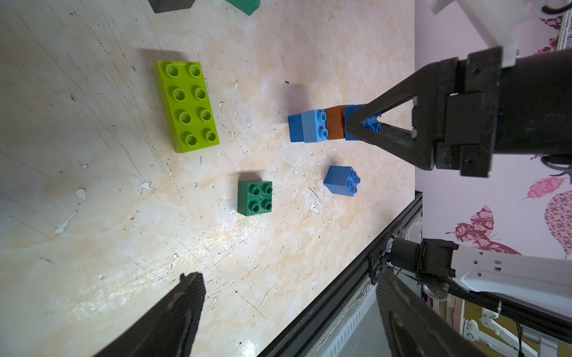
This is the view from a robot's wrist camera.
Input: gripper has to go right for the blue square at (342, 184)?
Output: yep
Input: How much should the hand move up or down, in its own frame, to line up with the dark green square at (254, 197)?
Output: The up/down offset of the dark green square at (254, 197) from the tool axis, in the gripper's frame, is 0.025 m down.
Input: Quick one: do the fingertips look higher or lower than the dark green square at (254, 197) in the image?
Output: The fingertips are lower in the image.
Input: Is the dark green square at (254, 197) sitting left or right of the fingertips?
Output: From the hand's current position, the dark green square at (254, 197) is to the left.
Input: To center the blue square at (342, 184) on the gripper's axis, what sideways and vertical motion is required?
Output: Aligning the claw with the blue square at (342, 184) in the end effector's frame takes 0.079 m right and 0.059 m down.
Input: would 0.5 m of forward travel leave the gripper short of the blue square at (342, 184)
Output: nope
